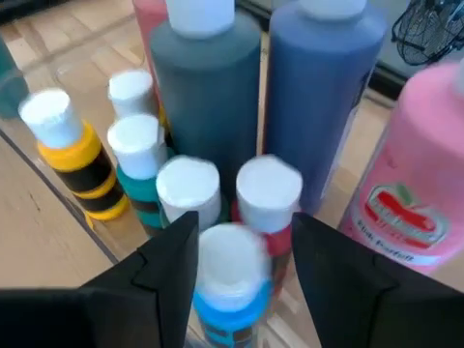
(1) After a pan to centre the purple bottle at <321, 69> that stops halfway, on which side of centre does the purple bottle at <321, 69> remain, right or left?
Solution: right
(2) Pushing it toward the image centre, which direction does the purple bottle at <321, 69> go: right or left?
Solution: left
(3) Which of the purple bottle at <321, 69> or the small blue white-capped paint bottle at <227, 275> has the larger y coordinate if y increases upward in the image?
Solution: the purple bottle
(4) Which of the purple bottle at <321, 69> or the small blue white-capped paint bottle at <227, 275> leaves more empty space between itself and the bottom of the image?
Solution: the purple bottle
